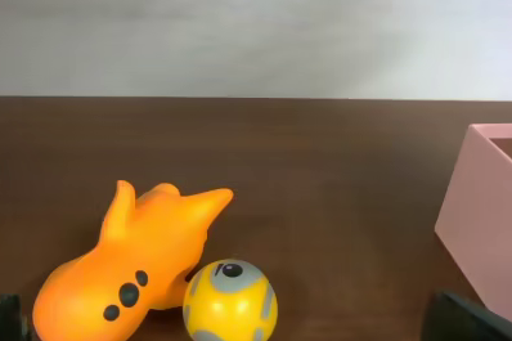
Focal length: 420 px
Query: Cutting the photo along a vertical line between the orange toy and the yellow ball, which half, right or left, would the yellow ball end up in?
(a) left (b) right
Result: (b) right
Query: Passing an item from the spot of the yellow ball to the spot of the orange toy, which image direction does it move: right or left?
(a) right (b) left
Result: (b) left
